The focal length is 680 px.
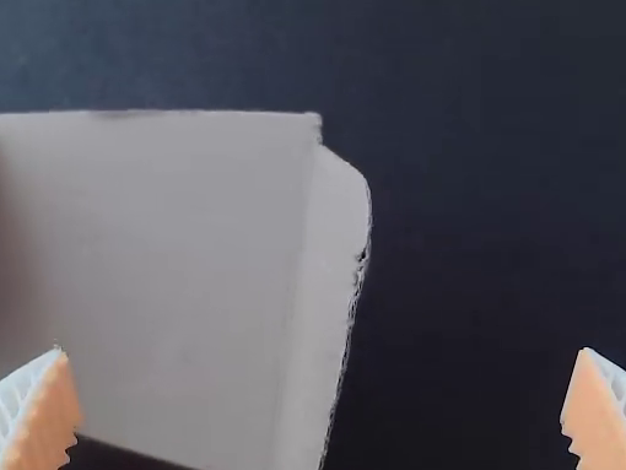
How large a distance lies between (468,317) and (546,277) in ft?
0.140

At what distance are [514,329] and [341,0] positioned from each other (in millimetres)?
229

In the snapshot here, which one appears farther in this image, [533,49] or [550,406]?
[533,49]

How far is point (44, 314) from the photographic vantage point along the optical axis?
244mm

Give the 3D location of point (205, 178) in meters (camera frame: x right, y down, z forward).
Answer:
(-0.038, -0.020, 0.236)

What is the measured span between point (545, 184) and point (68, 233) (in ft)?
0.738

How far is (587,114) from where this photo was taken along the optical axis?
12.98 inches

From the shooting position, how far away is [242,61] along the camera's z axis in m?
0.400

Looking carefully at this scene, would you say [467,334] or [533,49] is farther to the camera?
[533,49]

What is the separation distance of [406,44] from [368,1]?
0.045 metres

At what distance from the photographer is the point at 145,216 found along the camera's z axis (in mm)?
240

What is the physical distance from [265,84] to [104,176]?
16.4cm

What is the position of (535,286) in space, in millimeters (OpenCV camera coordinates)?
(105, 24, 304)

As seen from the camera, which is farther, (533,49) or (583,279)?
(533,49)

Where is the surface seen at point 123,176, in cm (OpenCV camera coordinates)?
(-7.1, -2.3, 24.6)

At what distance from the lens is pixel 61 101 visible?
43.2 cm

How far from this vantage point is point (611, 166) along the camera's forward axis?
0.315 m

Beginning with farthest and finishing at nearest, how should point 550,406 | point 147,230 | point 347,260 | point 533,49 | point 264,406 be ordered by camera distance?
1. point 533,49
2. point 550,406
3. point 147,230
4. point 264,406
5. point 347,260

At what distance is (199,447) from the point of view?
0.217m

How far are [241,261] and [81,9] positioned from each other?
1.123 feet

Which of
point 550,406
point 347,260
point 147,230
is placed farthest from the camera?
point 550,406

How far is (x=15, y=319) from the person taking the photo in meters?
0.248

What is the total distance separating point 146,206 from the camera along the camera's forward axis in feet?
0.790
